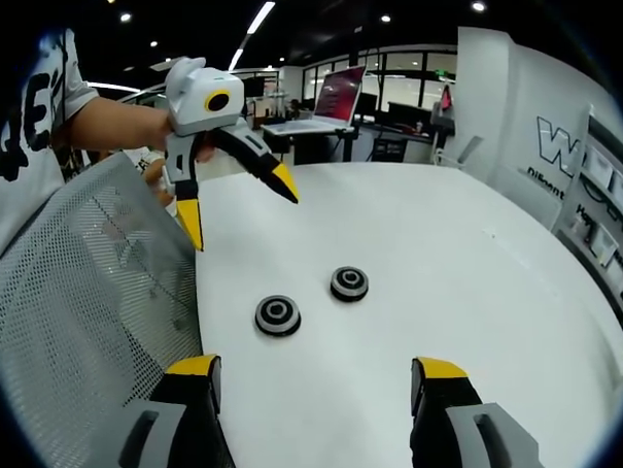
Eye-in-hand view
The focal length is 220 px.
how far away is pixel (366,430) from the camera in this shot
I need it in inches. Format: JSON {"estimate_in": 4.7}
Pixel (394,220) is how far from the camera? I need it in inches. Format: JSON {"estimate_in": 15.5}
Tell me how far into the scene pixel (399,338) sits, measured from the camera. I need it in inches. Format: JSON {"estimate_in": 7.7}
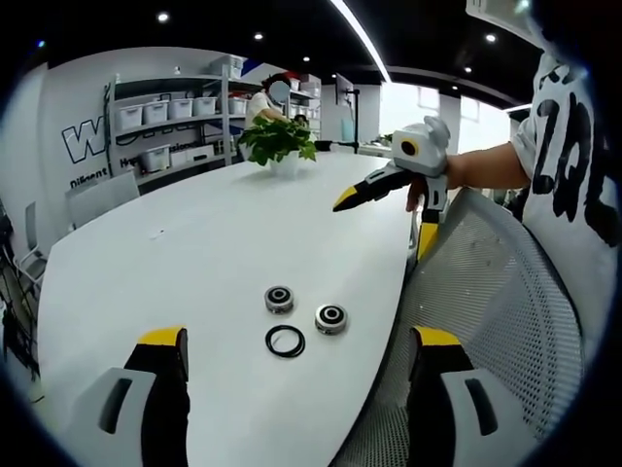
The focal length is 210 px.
how far away is pixel (462,196) from the camera in this shot
I need it in inches. Format: JSON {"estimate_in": 11.5}
Pixel (187,195) is how far from the camera? I need it in inches. Format: JSON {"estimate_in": 30.3}
Tell me how far into the scene pixel (469,280) sits, measured from the camera. I need it in inches. Format: JSON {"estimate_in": 7.9}
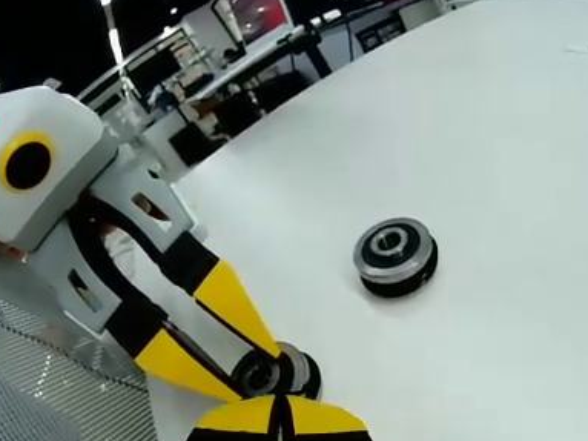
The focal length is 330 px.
how far away is pixel (515,65) from the camera in this shot
I need it in inches. Format: JSON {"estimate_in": 11.3}
Pixel (189,16) is how far from the camera? I need it in inches. Format: JSON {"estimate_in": 166.9}
Tell me how far into the scene pixel (257,188) sits, measured from the camera. I need it in inches. Format: JSON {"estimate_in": 13.3}
